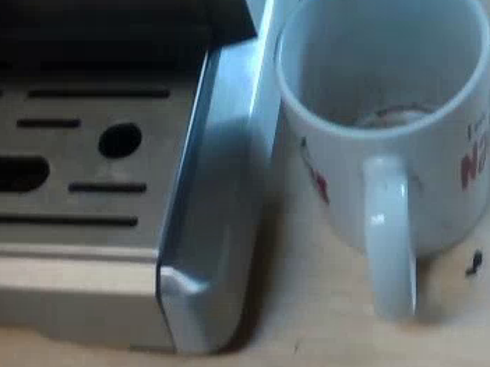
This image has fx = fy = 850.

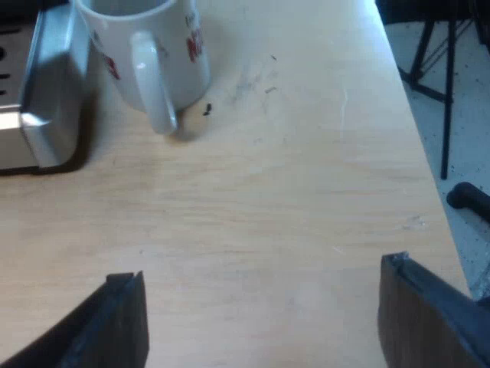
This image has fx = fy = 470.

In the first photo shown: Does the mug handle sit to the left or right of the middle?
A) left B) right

B

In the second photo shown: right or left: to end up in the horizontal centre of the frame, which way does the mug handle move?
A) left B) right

B

